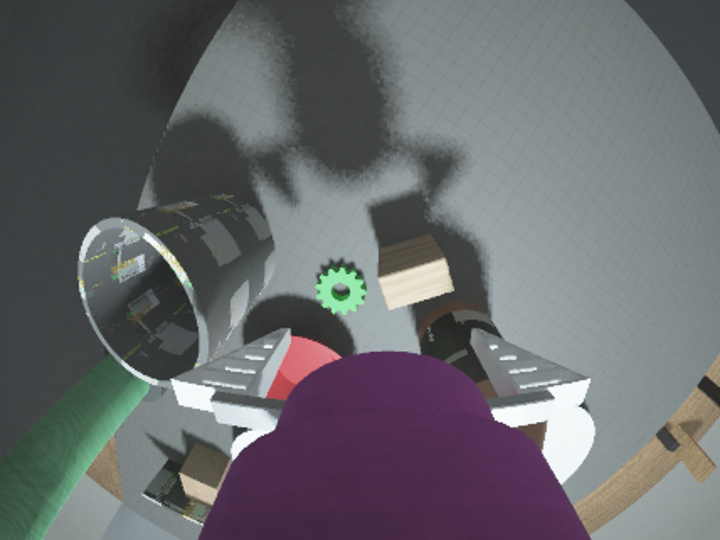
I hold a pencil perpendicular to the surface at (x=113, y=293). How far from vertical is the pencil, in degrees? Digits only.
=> 89
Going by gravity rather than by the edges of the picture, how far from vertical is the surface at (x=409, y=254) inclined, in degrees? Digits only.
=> 0
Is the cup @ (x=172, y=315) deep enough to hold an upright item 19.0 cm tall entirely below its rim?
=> No
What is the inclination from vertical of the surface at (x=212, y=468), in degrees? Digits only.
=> 0
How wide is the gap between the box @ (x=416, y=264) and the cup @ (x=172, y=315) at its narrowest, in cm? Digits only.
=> 7.6
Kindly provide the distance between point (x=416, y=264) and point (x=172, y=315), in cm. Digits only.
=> 17.4
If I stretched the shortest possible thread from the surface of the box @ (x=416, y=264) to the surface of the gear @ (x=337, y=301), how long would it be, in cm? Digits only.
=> 1.7
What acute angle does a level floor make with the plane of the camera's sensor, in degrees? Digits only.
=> 20
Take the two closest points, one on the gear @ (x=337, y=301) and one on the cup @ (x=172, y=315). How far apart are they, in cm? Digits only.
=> 3.5
